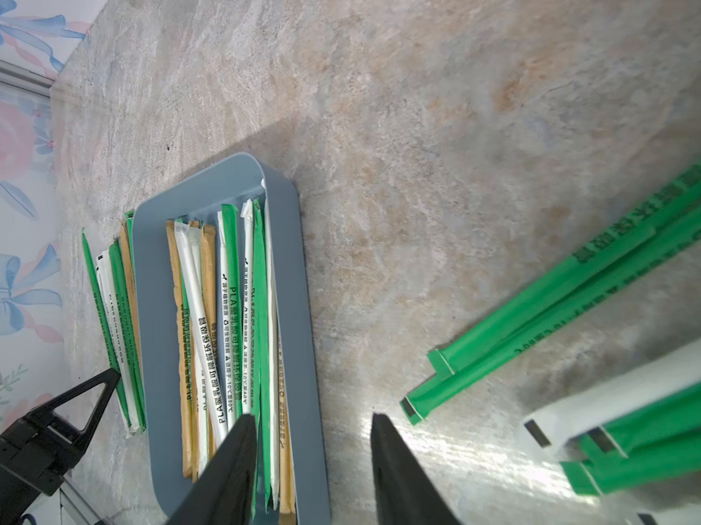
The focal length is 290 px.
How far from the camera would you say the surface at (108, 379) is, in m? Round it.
Roughly 0.31 metres
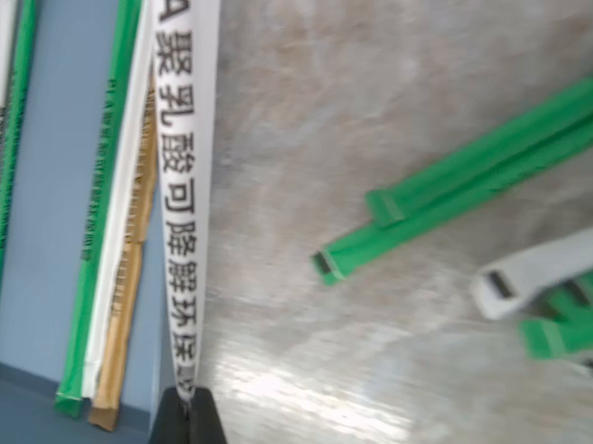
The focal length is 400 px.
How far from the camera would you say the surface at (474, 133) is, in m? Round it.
Roughly 0.17 metres
